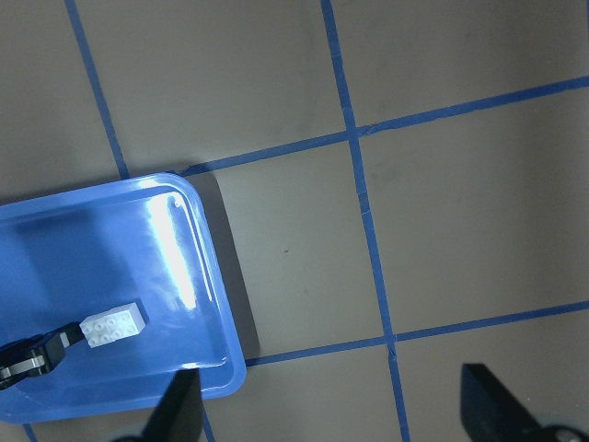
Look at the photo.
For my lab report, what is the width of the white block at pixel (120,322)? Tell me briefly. Looks like 35 mm.
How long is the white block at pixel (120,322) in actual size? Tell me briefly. Approximately 68 mm.
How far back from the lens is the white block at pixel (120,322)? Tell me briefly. Maybe 486 mm.
